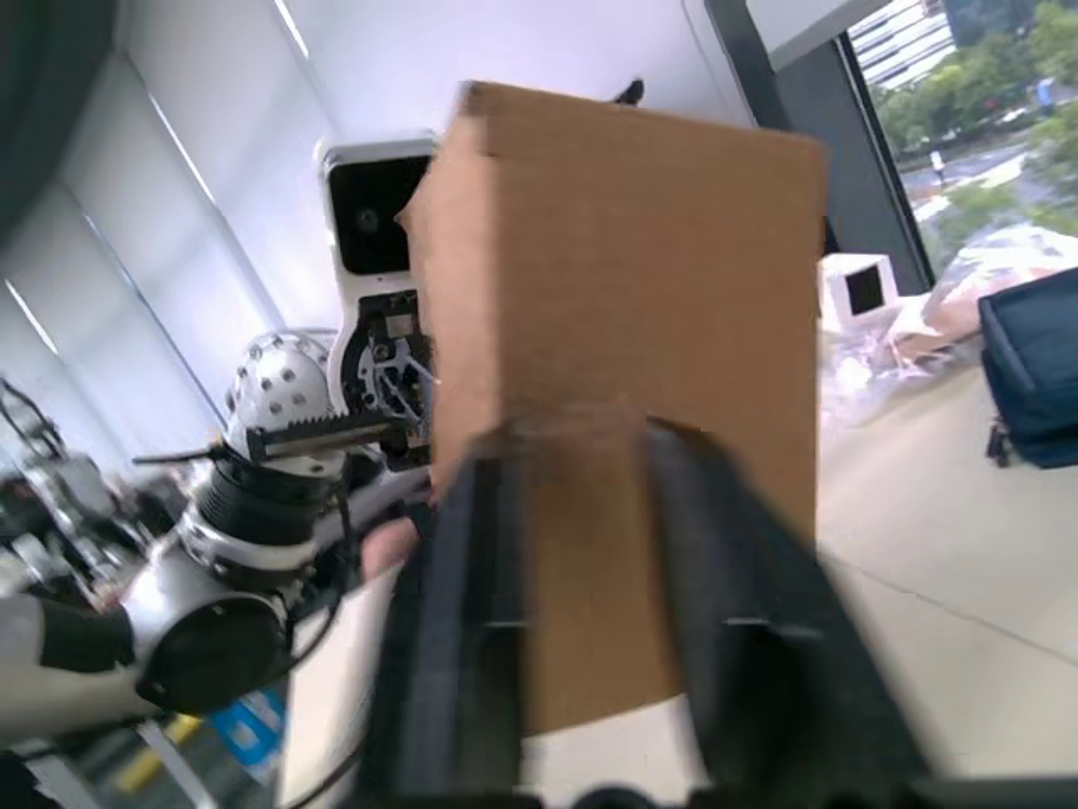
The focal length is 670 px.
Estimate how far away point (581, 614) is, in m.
0.11
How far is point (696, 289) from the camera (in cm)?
11.2
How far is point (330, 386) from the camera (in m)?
0.22
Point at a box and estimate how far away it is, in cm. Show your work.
Location: (615, 257)
Opposite edges: (599, 717), (617, 107)
Span in the image = √((617 − 599)² + (717 − 107)²) = 610 px
Real span ≈ 10.3 cm
Depth = focal length × real span ÷ span in the image = 670 × 10.3 ÷ 610 = 11.3 cm
